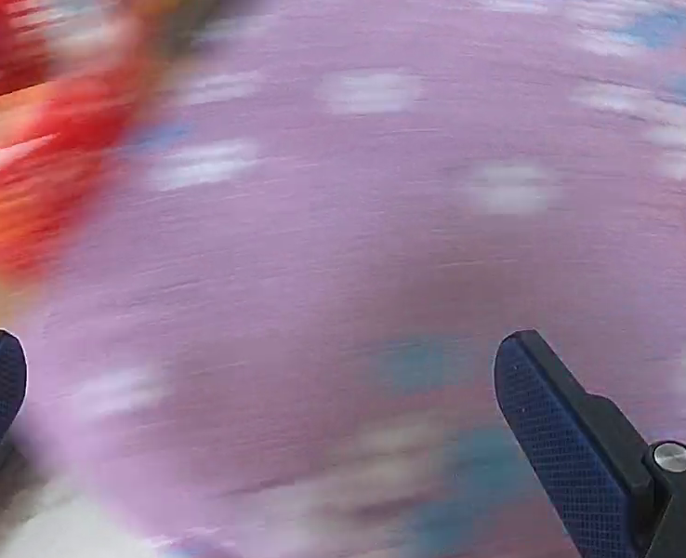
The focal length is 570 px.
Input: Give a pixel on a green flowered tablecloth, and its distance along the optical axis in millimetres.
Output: green flowered tablecloth not found
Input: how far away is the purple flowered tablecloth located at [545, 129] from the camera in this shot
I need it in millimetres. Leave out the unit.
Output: 234
